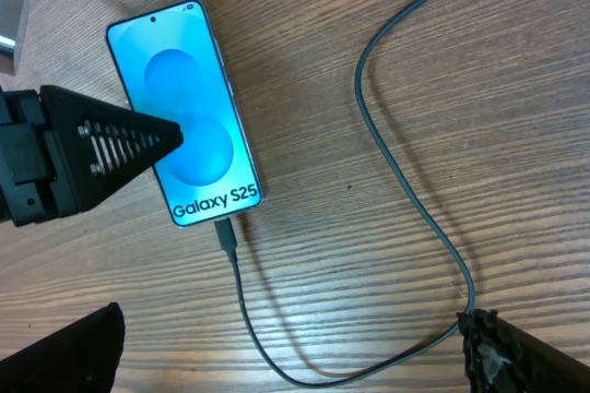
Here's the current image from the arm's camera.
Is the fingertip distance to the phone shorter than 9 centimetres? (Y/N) N
